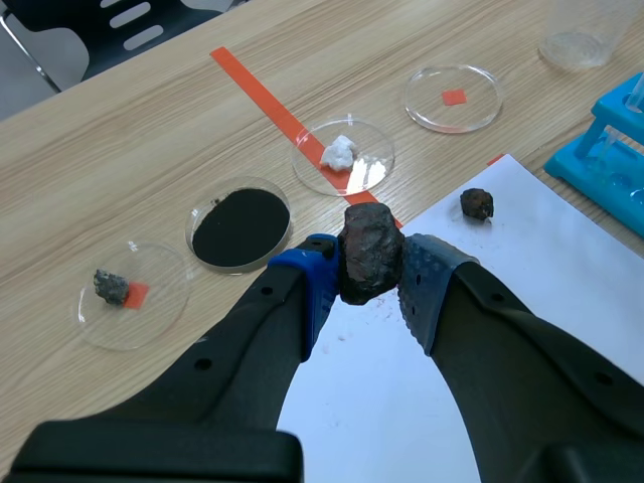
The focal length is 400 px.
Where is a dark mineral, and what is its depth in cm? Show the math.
Location: (372, 240)
Opposite edges: (371, 203), (371, 298)
Size in the image = 298 - 203 = 95 px
Actual size ≈ 3.1 cm
Depth = focal length * actual size / size in the image = 400 * 3.1 / 95 = 13.1 cm
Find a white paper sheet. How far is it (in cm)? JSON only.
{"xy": [369, 410], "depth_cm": 24.8}
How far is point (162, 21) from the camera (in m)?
1.00
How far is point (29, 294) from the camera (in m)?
0.32
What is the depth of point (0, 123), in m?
0.43
